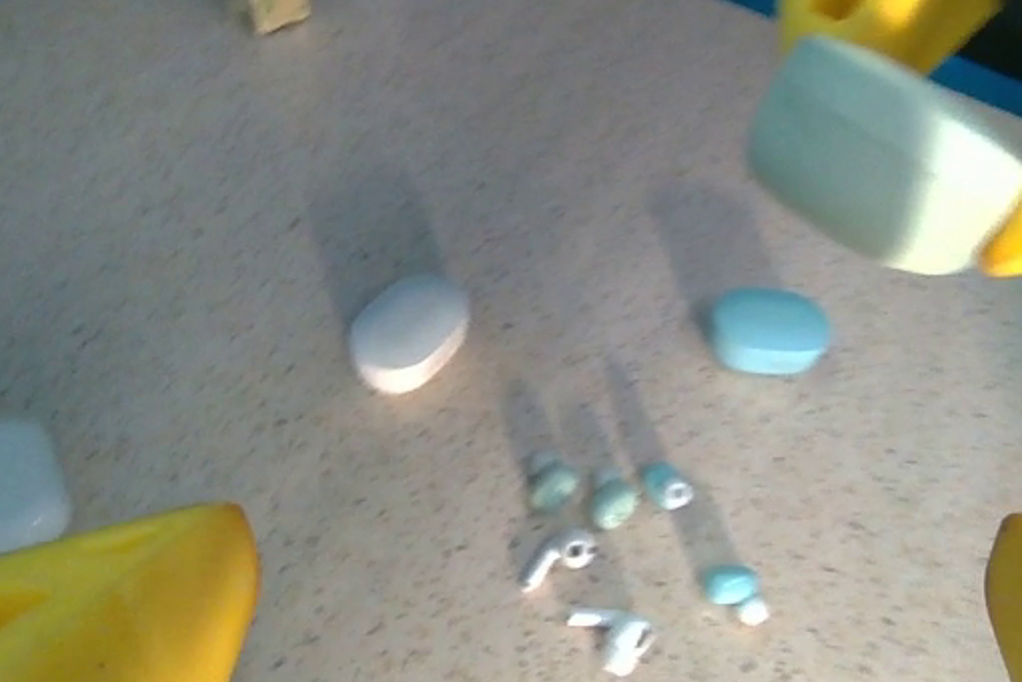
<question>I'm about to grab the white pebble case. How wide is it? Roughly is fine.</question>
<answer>6 centimetres</answer>
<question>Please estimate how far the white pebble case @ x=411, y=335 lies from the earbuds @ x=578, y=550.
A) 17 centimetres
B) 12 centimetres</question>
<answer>B)</answer>
